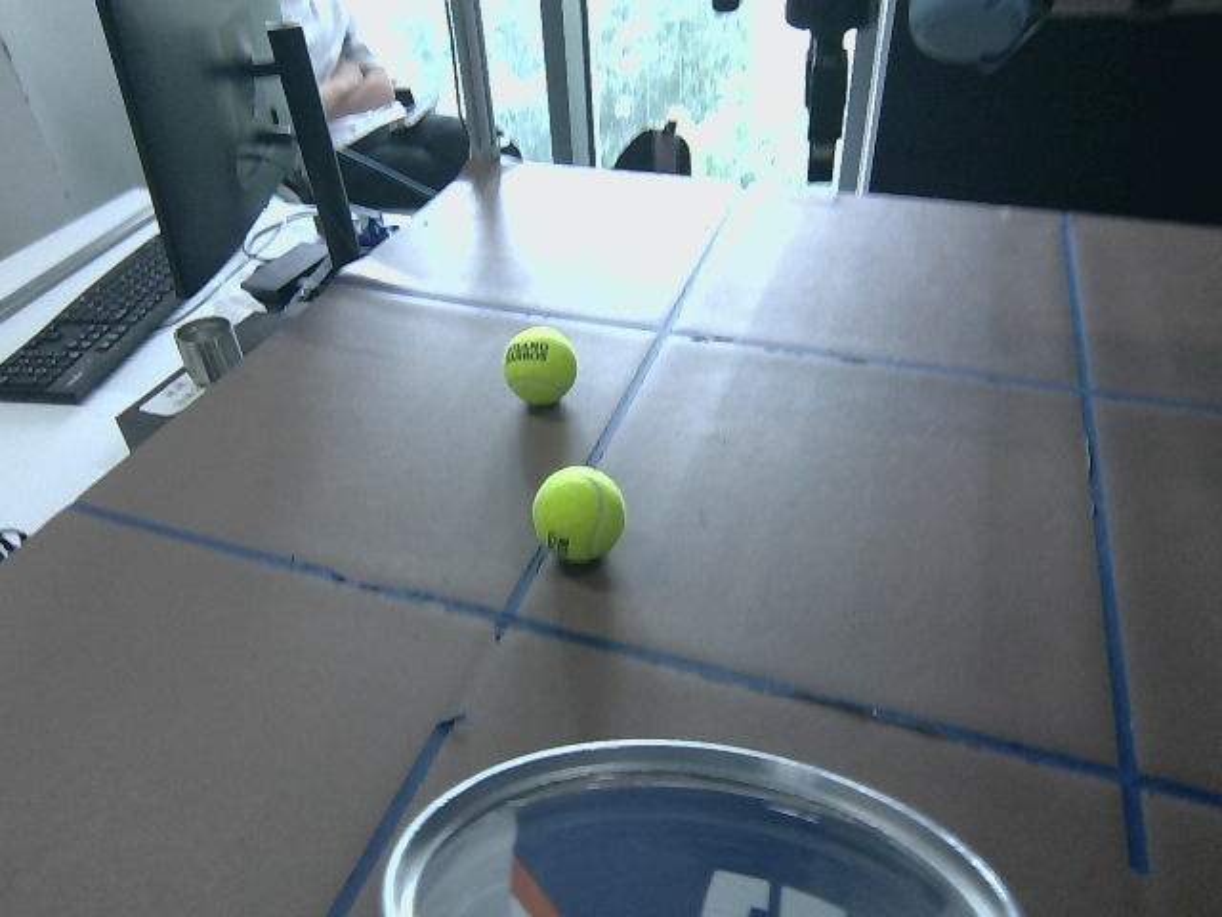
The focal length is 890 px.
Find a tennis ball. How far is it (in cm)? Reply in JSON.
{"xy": [579, 511], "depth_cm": 62.7}
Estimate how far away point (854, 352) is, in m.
0.873
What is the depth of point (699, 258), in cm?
104.8
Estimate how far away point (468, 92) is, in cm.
123.7
